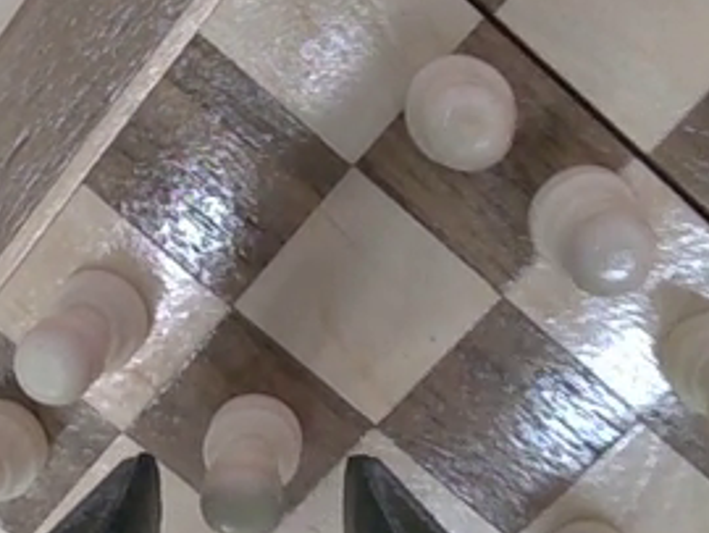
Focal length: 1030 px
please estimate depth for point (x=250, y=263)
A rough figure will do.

6 inches.

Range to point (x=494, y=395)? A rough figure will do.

7 inches.

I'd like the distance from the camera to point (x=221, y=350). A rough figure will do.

7 inches.

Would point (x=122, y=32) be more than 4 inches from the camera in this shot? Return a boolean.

True

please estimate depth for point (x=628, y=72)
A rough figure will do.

6 inches.

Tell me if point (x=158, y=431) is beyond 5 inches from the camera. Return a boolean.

True

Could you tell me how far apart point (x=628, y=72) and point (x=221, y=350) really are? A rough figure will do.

3 inches.

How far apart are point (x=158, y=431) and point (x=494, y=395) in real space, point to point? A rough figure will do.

2 inches.

